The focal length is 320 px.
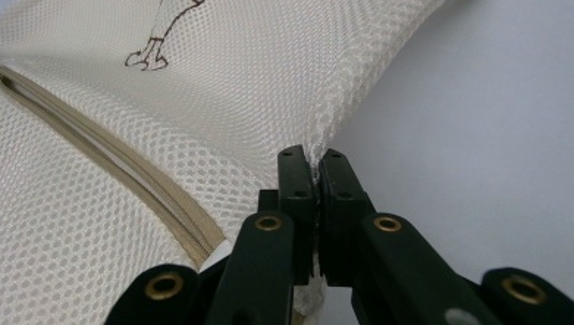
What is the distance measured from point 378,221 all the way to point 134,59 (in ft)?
0.729

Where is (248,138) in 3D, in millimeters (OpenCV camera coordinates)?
(-20, -12, 165)

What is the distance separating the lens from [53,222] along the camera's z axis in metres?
0.142

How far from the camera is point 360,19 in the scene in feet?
0.552

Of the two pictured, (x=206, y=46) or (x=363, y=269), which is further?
(x=206, y=46)

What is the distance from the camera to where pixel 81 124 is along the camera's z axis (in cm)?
17.0

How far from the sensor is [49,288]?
0.119m

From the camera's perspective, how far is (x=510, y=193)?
0.464 feet

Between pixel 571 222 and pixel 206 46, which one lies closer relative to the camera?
pixel 571 222

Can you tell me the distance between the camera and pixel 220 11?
0.215 meters

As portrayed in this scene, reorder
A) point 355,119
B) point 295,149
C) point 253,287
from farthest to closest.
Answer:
point 355,119 > point 295,149 > point 253,287

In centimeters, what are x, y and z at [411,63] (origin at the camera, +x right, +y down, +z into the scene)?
(7.2, -5.7, 18.6)

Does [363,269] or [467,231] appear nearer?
[363,269]

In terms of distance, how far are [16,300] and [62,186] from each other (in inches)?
2.18

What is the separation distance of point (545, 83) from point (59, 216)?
0.811ft

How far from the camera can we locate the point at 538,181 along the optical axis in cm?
14.2

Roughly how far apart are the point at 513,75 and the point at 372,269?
6.40 inches

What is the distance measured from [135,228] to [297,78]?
4.31 inches

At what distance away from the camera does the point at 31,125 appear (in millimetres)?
183

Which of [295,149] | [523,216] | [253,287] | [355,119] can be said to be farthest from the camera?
[355,119]

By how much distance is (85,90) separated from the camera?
18.6 centimetres

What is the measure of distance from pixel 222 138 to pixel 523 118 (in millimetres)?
150

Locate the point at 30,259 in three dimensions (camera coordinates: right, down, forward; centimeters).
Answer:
(-10.8, 4.1, 13.2)
